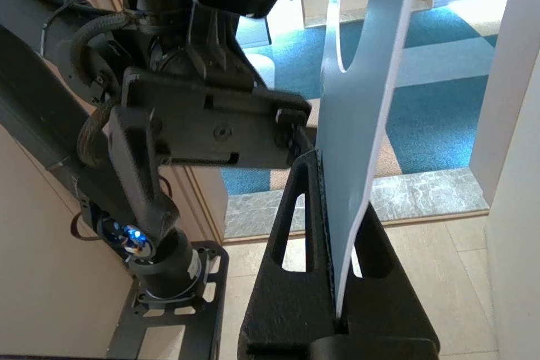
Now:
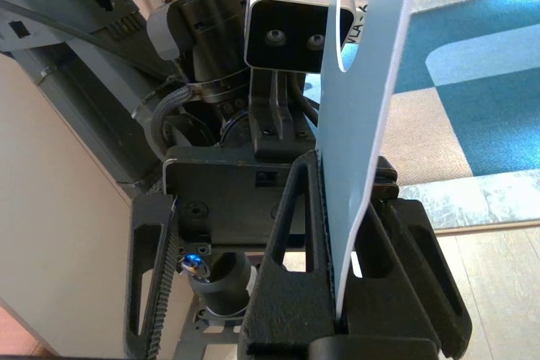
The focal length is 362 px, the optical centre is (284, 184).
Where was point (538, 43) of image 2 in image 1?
[459, 57]
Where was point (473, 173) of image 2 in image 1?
[402, 171]
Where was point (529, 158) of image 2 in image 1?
[449, 159]
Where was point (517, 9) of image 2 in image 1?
[442, 25]
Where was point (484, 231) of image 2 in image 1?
[410, 223]
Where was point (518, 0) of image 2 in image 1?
[443, 17]
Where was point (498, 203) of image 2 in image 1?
[423, 199]
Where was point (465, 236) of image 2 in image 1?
[395, 229]
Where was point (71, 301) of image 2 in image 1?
out of view
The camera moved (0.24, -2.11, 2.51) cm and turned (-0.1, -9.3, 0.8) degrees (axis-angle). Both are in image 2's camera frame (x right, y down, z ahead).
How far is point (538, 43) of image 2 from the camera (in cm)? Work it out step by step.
Match in image 1: (459, 57)
Lens distortion: small
Corrected for the turn = (459, 57) rotated by (0.1, 9.3, -0.8) degrees = (536, 40)
Shift in y = 40 - 43 = -3 px, too small to triangulate
Depth by eye ≈ 182.9 cm
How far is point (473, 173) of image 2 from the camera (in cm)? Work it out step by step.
Match in image 1: (402, 171)
Lens distortion: small
Corrected for the turn = (402, 171) rotated by (0.1, 9.3, -0.8) degrees = (471, 167)
Shift in y = 167 - 173 = -6 px, too small to triangulate
Depth by eye ≈ 130.9 cm
